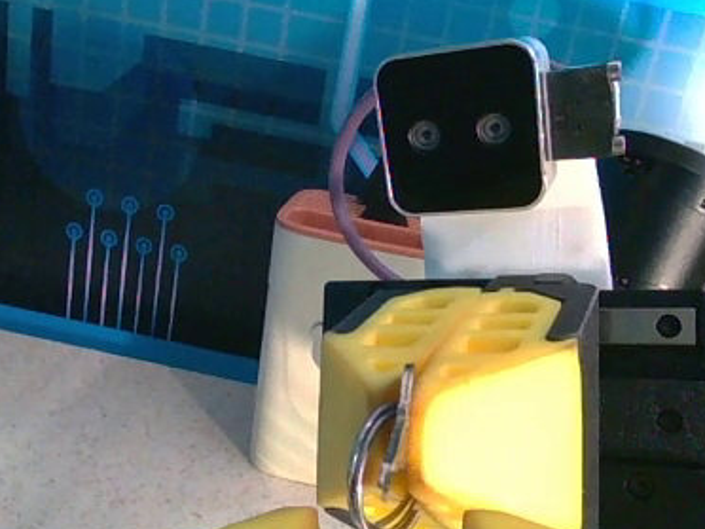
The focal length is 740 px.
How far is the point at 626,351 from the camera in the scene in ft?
0.59

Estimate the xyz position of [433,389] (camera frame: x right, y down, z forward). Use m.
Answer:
(0.013, 0.019, 0.114)

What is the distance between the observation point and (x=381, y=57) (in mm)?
672

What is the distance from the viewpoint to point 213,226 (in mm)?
737

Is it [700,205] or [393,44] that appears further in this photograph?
[393,44]

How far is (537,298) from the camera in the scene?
0.519 ft

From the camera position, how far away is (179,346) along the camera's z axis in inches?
30.39

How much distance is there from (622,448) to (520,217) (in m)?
0.06

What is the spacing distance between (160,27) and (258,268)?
24.3cm

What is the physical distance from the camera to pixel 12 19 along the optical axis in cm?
70.0

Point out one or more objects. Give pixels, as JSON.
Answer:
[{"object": "small metal ring", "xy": [381, 467]}]

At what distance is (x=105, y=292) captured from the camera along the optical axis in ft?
2.54

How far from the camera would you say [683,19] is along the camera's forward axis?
2.097 feet

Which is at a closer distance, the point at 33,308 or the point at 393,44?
the point at 393,44

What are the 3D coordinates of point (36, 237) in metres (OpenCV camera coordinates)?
(-0.322, -0.027, 0.764)

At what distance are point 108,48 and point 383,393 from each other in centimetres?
66.1

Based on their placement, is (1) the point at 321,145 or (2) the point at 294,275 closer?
(2) the point at 294,275

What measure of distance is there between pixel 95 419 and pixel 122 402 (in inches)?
1.35
